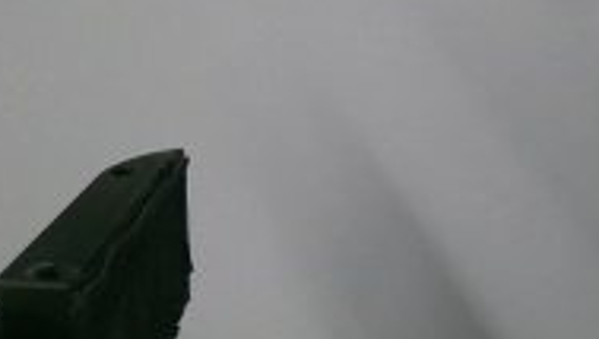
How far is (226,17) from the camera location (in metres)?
0.20

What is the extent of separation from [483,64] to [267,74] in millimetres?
57

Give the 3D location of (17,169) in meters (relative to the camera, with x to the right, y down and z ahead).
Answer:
(-0.077, 0.000, 0.193)

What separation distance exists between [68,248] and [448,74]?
0.12 m

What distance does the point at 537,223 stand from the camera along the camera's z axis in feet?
0.51

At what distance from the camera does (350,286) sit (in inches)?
6.27

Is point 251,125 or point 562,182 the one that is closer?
point 562,182

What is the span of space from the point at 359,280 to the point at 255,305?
0.99 inches

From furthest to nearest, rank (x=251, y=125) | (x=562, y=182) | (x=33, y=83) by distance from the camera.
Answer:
(x=33, y=83) > (x=251, y=125) > (x=562, y=182)

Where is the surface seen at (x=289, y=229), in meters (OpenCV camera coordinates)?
(-0.002, 0.014, 0.168)

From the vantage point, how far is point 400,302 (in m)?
0.15

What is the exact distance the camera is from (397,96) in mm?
174

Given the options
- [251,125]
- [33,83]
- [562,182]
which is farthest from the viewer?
[33,83]

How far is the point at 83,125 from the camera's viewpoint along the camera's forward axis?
7.62 inches

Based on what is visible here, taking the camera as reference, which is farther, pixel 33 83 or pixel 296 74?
pixel 33 83

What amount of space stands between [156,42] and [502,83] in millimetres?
97

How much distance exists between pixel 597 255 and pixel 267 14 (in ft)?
0.35

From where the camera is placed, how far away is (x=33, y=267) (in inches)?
2.62

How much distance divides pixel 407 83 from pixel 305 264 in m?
0.05

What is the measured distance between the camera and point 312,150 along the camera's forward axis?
17.4 cm

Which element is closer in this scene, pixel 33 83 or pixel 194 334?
pixel 194 334

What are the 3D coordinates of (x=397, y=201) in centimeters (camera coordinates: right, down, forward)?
(2.4, 0.7, 16.4)

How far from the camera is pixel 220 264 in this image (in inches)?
6.66
